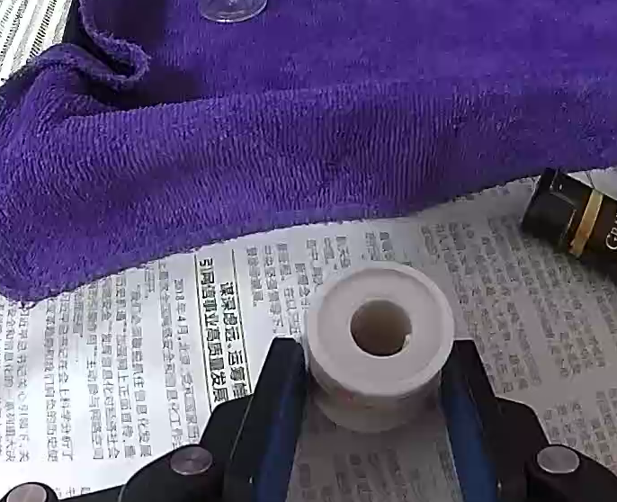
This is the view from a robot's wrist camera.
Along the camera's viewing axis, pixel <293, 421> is 10.2 cm out.
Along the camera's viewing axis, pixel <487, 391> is 9.6 cm out.
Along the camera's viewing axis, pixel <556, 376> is 12.7 cm out.
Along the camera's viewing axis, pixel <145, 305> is 13.8 cm out.
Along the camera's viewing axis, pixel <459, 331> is 13.4 cm out.
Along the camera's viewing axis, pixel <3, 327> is 13.2 cm out.
